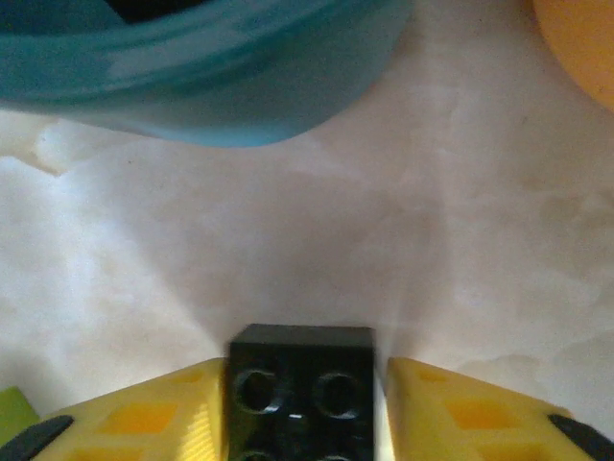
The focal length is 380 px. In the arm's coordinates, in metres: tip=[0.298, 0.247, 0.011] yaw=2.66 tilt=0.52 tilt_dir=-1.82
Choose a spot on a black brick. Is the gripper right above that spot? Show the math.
Black brick: pixel (289, 347)
Going straight down, the gripper lands at: (309, 377)
Gap right in the image ≈ -0.002 m
Gap up in the image ≈ 0.011 m
Image right, in the arm's axes = (cos(yaw), sin(yaw)) = (cos(2.66), sin(2.66)) = (-0.886, 0.463)
Image up, in the arm's axes = (-sin(yaw), cos(yaw)) = (-0.463, -0.886)
Move = gap right × image right + gap up × image up = -0.002 × (-0.886, 0.463) + 0.011 × (-0.463, -0.886) = (-0.003, -0.011) m
New position = tip + move = (0.298, 0.247) + (-0.003, -0.011) = (0.295, 0.236) m
Distance to move = √((-0.003)² + (-0.011)²) = 0.011 m
Lined up (within 0.02 m)? 0.011 < 0.02, so yes
